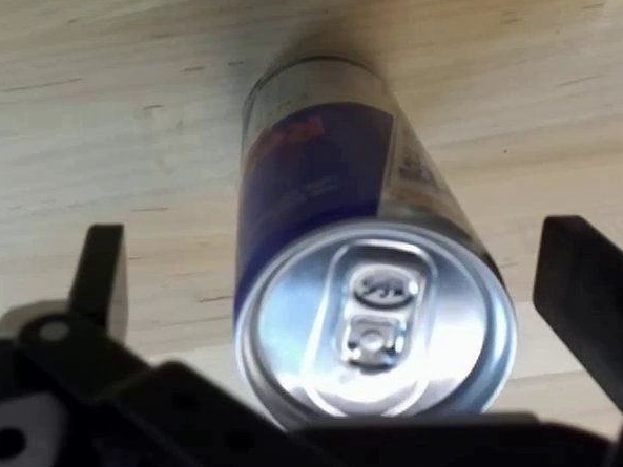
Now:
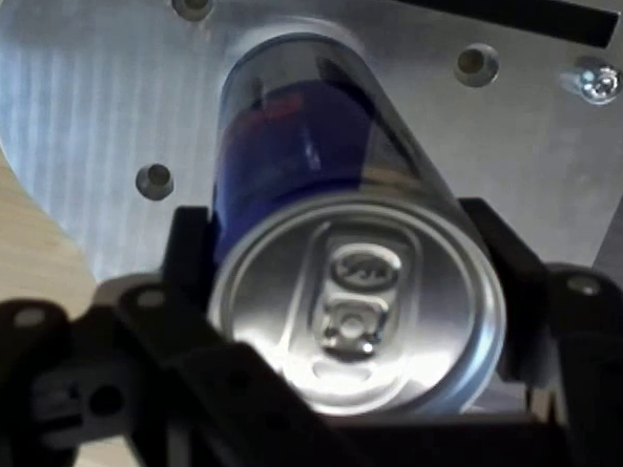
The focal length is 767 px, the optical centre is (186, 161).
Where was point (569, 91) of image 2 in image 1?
out of view
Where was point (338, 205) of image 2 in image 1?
moved
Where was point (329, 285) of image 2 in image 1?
moved
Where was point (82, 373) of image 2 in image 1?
on the gripper
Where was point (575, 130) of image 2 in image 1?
out of view
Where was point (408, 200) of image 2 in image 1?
moved
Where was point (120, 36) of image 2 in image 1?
out of view
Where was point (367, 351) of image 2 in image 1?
moved
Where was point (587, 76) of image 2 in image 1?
out of view
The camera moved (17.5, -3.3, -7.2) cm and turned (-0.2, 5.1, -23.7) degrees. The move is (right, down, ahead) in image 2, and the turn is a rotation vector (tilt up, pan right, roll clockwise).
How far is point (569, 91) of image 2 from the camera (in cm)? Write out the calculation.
In image 1: out of view, so can't triangulate
Depth by eye ~ 26.1 cm
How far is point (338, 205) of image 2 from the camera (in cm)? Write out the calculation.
In image 1: it moved, so can't triangulate
Depth by eye ~ 13.5 cm
